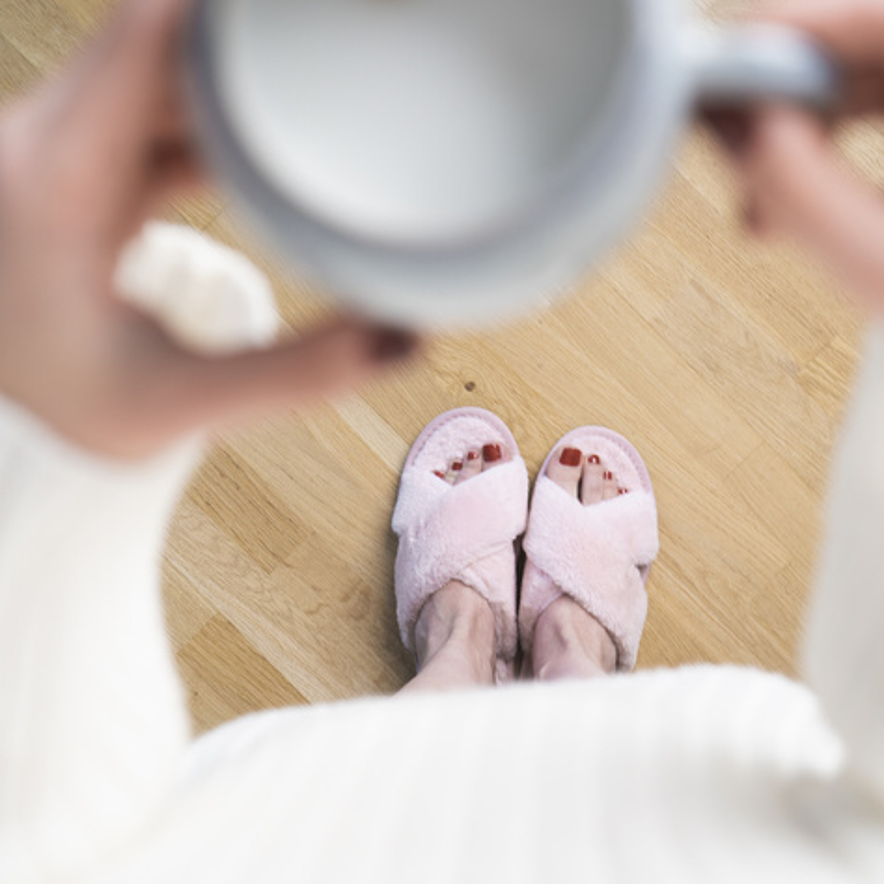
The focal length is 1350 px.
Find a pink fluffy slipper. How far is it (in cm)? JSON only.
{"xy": [461, 524], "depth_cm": 108.4}
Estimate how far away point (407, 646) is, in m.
1.09
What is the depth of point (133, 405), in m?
0.61
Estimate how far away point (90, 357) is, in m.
0.60
